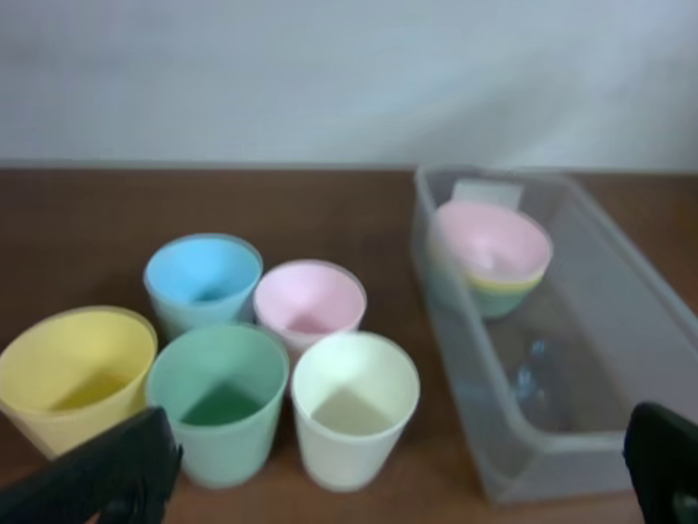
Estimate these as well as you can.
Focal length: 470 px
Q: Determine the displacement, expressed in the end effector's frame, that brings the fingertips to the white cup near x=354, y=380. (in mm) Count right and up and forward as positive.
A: -37, -147, 190
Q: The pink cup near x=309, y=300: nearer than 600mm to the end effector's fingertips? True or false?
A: true
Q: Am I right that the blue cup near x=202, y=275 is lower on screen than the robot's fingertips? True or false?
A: false
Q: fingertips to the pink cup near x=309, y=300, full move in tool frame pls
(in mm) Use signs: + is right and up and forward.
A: -76, -115, 246
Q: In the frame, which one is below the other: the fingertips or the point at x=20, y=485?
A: the point at x=20, y=485
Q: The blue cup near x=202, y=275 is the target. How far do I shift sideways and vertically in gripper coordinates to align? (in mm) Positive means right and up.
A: -160, -99
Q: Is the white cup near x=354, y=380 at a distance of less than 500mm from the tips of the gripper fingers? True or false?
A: true
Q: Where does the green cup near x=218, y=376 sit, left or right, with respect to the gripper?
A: left
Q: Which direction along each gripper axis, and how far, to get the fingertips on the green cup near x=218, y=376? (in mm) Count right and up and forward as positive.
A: -127, -137, 181
